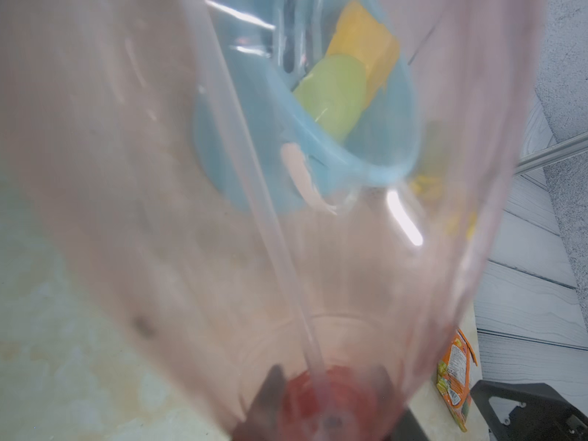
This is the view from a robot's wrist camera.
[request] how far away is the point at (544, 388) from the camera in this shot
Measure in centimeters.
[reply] Depth: 17 cm.
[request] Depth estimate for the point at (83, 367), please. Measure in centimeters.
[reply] About 20 cm.
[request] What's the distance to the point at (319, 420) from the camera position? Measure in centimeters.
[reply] It's roughly 7 cm from the lens.
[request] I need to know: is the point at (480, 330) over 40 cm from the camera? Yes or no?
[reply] yes
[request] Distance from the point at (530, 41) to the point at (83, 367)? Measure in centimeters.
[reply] It's about 81 cm.
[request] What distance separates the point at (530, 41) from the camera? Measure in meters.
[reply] It's about 0.46 m away.
